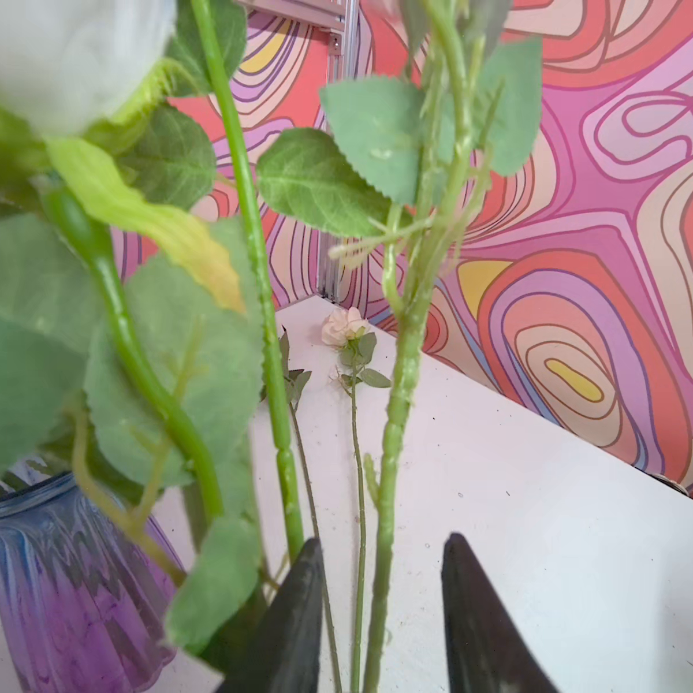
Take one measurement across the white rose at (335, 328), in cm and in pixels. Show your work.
Real size ≈ 8.0 cm
Endpoints: (321, 337), (360, 314)
Size in pixels = √((360 − 321)² + (337 − 314)²) = 45 px
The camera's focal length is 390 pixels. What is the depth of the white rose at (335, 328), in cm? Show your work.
Depth = focal length × real size / size in pixels = 390 × 8.0 / 45 = 69.3 cm
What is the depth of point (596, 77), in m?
0.467
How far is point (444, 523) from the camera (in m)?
0.426
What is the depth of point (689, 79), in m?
0.419
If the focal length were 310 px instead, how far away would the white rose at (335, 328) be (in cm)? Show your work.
Depth = focal length × real size / size in pixels = 310 × 8.0 / 45 = 55.1 cm
